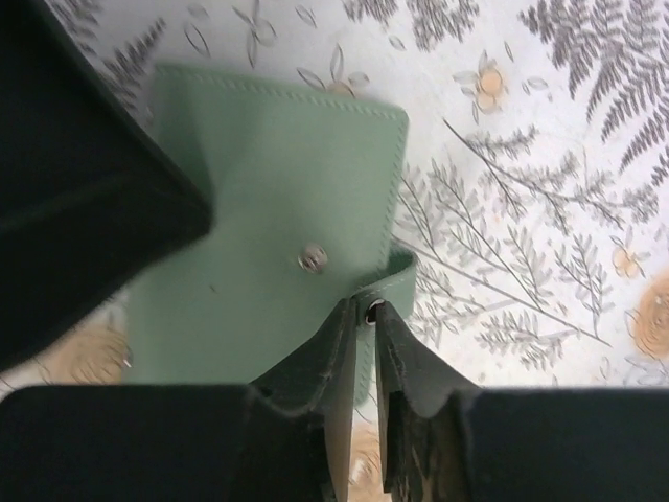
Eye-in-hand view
<question>Which has the lower depth value, the surface at [114, 361] or the surface at [124, 247]?</question>
<answer>the surface at [124, 247]</answer>
<question>What distance separates the surface at [646, 317] from the camera?</question>
<answer>0.213 m</answer>
<question>What's nearer the camera in this picture, the surface at [53, 227] or the surface at [359, 158]?</question>
<answer>the surface at [53, 227]</answer>
<question>Where along the depth axis is the surface at [318, 220], counting from the camera?</question>
<answer>0.149 m</answer>
<question>What's the distance between the surface at [295, 305] and the surface at [318, 220]?</question>
<answer>0.030 m</answer>
<question>Along the viewing direction, how far away is the surface at [295, 305]?</question>
<answer>0.152 m</answer>
